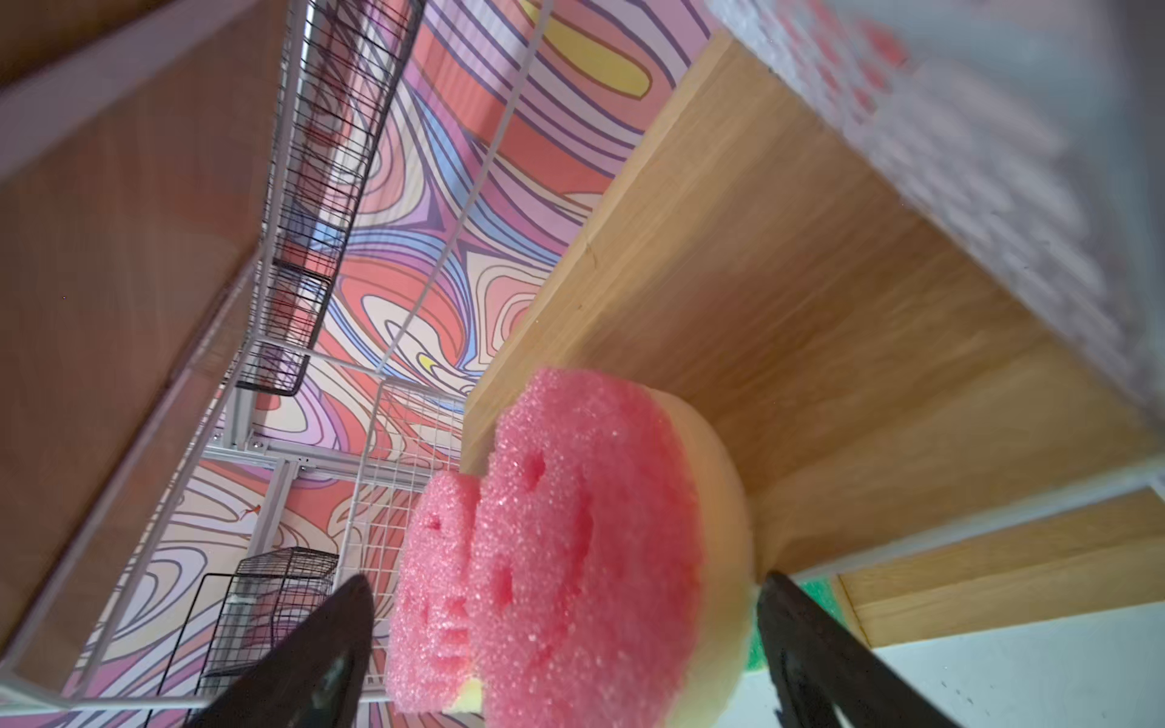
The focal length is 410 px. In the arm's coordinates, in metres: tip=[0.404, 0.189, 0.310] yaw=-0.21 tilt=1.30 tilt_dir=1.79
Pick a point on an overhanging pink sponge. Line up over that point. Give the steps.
Overhanging pink sponge: at (585, 543)
Where the gripper would land: (588, 598)
Error right in the image ~ -0.001 m
Error up in the image ~ 0.012 m
Image right, in the arm's axes = (cos(yaw), sin(yaw)) = (cos(-0.21), sin(-0.21)) = (0.978, -0.208)
Image up, in the arm's axes = (-sin(yaw), cos(yaw)) = (0.208, 0.978)
Move = error right * image right + error up * image up = -0.001 * (0.978, -0.208) + 0.012 * (0.208, 0.978) = (0.002, 0.012) m
New position = tip + move = (0.404, 0.189) + (0.002, 0.012) = (0.406, 0.201) m
Length of the move = sqrt(0.002**2 + 0.012**2) = 0.012 m
Lined up already (within 0.02 m)? 0.012 < 0.02, so yes
